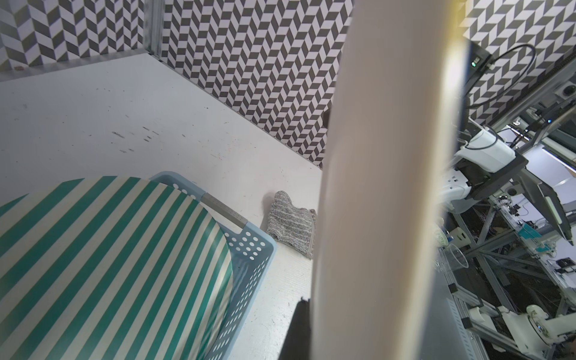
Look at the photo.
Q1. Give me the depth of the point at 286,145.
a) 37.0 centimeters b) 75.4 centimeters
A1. b)

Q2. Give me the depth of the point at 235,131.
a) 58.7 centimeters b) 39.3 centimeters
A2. a)

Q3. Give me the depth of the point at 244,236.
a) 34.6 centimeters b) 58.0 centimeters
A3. a)

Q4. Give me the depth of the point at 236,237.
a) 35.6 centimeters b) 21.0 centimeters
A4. a)

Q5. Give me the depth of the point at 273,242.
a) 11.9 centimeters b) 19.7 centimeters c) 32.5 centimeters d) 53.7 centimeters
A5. c)

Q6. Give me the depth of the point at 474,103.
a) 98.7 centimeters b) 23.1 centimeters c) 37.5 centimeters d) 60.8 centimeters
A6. d)

